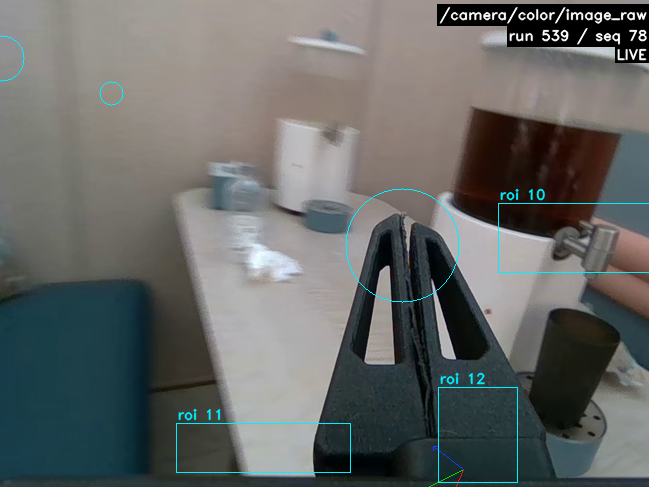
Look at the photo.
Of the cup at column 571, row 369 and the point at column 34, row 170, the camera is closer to the cup at column 571, row 369.
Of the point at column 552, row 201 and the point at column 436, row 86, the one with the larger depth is the point at column 436, row 86.
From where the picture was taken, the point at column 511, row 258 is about 50.7 cm away.
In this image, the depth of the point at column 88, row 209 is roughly 131.2 cm.
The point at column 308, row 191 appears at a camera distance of 125.4 cm.
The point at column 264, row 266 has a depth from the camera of 88.8 cm.
